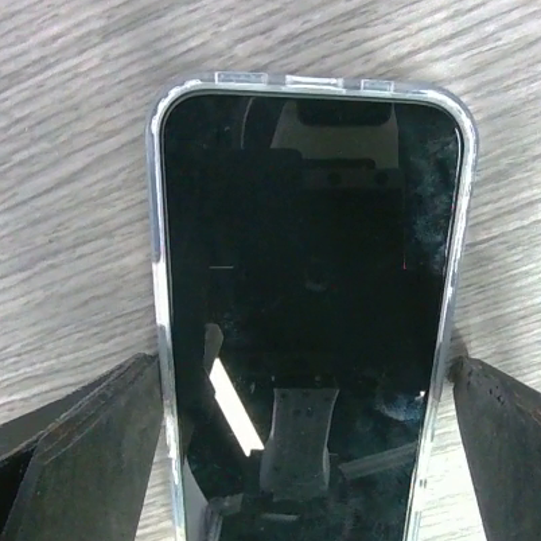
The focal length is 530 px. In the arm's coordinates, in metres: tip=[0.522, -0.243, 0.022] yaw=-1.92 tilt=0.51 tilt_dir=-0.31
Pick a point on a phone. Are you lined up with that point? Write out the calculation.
Phone: at (310, 197)
Where the gripper would land: (309, 362)
Error right in the image ≈ 0.001 m
Error up in the image ≈ 0.047 m
Image right, in the arm's axes = (cos(yaw), sin(yaw)) = (cos(-1.92), sin(-1.92)) = (-0.342, -0.940)
Image up, in the arm's axes = (-sin(yaw), cos(yaw)) = (0.940, -0.342)
Move = error right × image right + error up × image up = 0.001 × (-0.342, -0.940) + 0.047 × (0.940, -0.342) = (0.044, -0.017) m
Goal = tip + move = (0.522, -0.243) + (0.044, -0.017) = (0.566, -0.260) m
Length of the move = √(0.044² + (-0.017)²) = 0.047 m
Lined up (within 0.02 m)? 0.047 ≥ 0.02, so no
